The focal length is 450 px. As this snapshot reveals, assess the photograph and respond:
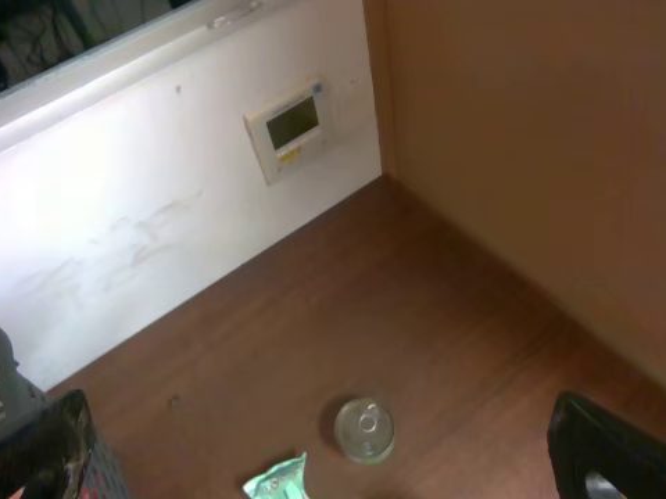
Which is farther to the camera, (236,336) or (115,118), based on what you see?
(236,336)

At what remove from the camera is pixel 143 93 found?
1.620ft

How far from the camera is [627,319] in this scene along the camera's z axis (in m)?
0.560

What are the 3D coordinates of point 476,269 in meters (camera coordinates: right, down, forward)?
(0.227, 0.032, 0.717)

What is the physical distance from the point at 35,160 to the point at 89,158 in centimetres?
5.4

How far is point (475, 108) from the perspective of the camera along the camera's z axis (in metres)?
0.571

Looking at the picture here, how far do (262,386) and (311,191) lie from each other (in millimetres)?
329

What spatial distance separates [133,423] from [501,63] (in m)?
0.673

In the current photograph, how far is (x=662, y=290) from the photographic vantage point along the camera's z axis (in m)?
0.492

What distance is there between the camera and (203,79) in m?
0.527

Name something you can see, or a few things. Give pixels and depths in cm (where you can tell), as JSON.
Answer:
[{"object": "can", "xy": [364, 426], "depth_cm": 56.5}, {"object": "packet", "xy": [279, 481]}]

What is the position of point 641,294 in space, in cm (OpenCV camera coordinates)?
(35.3, 5.2, 51.9)

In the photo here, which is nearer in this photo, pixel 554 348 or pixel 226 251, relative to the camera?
pixel 554 348

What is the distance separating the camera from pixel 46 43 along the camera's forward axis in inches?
34.52

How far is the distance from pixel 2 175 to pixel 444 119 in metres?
0.543

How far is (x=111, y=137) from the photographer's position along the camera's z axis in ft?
1.656

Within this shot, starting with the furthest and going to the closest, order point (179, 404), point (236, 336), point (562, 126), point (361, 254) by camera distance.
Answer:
point (361, 254), point (236, 336), point (179, 404), point (562, 126)

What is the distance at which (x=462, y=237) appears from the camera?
0.758 m
